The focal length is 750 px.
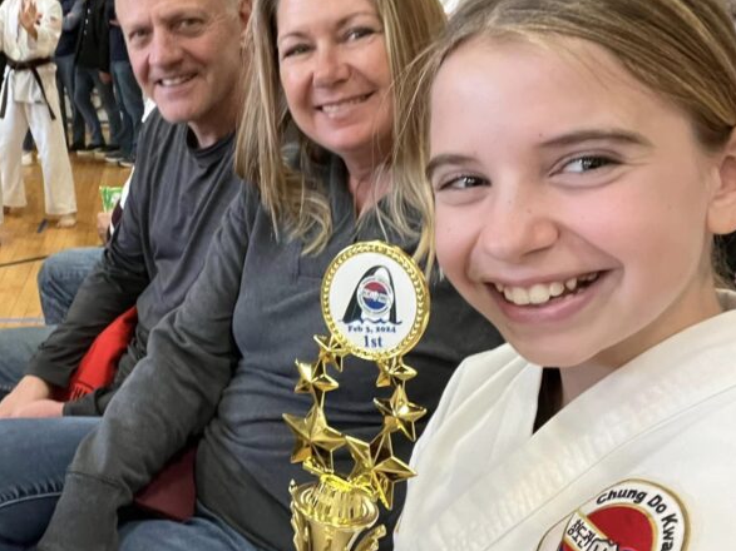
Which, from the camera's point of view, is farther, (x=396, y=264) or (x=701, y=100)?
(x=396, y=264)

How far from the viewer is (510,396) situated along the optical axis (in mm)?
815

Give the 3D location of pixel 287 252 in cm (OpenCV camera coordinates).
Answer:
(-12, -4, 113)

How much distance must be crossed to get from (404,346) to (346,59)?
19.6 inches

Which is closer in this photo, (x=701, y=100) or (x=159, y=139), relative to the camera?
(x=701, y=100)

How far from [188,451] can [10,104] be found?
3.94 meters

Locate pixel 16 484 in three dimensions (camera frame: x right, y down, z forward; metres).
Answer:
(-0.51, 0.31, 1.08)

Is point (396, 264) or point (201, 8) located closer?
point (396, 264)

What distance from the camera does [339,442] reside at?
31.1 inches

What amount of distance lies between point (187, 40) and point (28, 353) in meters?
0.79

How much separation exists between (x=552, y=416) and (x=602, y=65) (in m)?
0.37

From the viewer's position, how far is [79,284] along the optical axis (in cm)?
195

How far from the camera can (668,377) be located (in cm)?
63

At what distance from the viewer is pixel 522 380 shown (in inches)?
32.1

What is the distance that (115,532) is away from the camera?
1.07m

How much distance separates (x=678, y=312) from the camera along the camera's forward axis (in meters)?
0.65

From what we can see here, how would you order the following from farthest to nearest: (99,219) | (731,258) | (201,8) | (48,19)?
(48,19) → (99,219) → (201,8) → (731,258)

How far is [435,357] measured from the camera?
3.40 feet

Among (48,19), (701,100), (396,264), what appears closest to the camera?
(701,100)

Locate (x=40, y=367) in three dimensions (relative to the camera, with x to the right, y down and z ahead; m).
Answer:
(-0.68, 0.19, 1.53)

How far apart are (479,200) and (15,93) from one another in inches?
178

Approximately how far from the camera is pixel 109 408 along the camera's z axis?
3.88 feet

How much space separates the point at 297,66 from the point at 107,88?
6.44m
